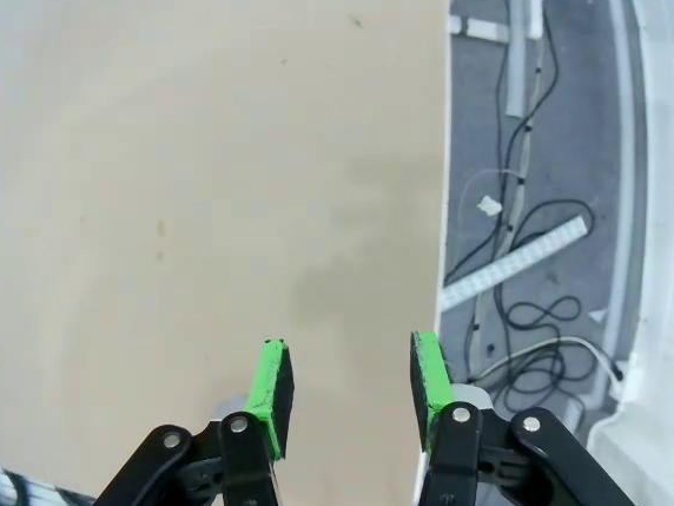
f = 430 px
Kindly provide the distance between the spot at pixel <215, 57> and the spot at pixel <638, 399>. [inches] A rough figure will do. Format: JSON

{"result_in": 61}

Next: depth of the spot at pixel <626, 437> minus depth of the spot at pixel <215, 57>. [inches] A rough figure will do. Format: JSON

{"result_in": 33}

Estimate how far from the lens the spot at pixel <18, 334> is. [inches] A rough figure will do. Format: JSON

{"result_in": 13}

